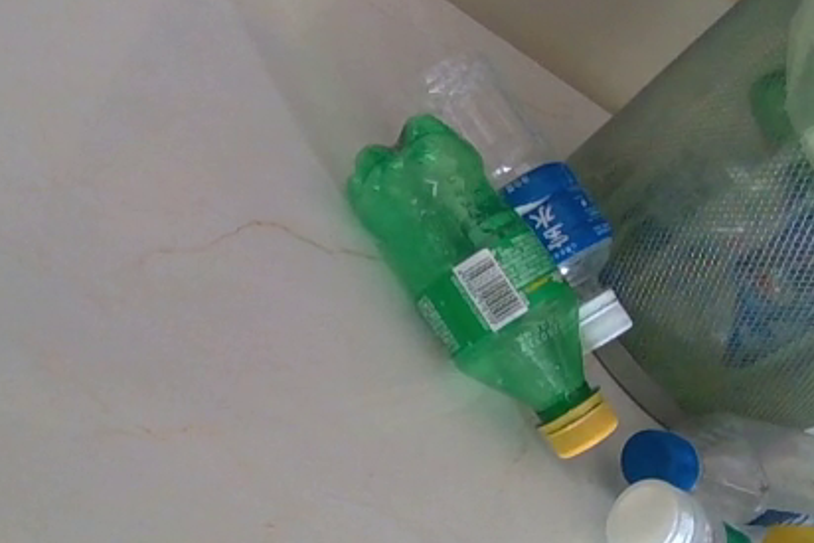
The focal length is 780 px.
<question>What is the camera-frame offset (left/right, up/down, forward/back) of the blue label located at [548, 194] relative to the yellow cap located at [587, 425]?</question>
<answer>left by 0.4 cm, then up by 10.1 cm, then forward by 4.8 cm</answer>
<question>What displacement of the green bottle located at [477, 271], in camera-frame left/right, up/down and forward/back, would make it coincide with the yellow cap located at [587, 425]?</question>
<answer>right by 4.7 cm, then down by 6.4 cm, then forward by 0.3 cm</answer>
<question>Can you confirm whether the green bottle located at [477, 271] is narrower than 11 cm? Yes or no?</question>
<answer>yes</answer>
